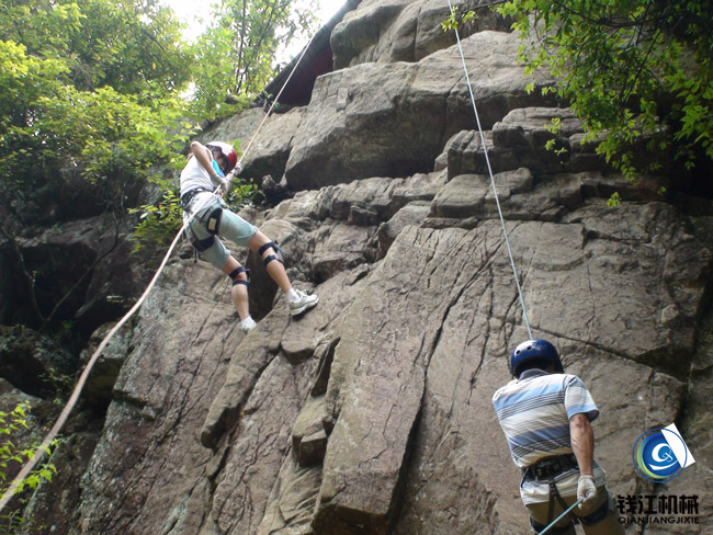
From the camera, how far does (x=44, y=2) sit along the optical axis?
14.4 m

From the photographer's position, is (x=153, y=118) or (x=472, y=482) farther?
(x=153, y=118)

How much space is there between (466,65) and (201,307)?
6.39 metres

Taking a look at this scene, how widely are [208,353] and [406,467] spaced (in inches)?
158

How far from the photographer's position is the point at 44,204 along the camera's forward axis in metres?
11.9

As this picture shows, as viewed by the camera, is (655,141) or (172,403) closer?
(655,141)

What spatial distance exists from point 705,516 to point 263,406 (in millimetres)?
4366

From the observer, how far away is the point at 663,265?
195 inches

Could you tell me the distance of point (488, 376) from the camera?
4.57 meters

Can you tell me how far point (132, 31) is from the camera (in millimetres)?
15117

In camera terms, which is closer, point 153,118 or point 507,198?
point 507,198

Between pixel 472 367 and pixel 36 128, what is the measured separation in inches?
463

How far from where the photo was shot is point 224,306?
7746 mm

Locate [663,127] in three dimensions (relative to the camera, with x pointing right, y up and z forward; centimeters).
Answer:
(361, 165, 538)

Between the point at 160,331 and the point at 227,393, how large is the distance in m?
2.09

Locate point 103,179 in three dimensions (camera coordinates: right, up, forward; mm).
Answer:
(-6359, 2221, 11500)

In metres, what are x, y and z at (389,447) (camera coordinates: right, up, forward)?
(0.30, -1.64, 4.16)

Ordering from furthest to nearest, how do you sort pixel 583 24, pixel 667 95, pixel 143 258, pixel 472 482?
1. pixel 143 258
2. pixel 667 95
3. pixel 583 24
4. pixel 472 482

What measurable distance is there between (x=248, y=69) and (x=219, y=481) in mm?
15067

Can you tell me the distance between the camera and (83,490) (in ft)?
20.1

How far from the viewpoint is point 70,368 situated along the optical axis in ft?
31.1

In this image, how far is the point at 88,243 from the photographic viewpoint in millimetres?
11016

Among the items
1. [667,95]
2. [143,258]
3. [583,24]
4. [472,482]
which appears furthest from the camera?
[143,258]
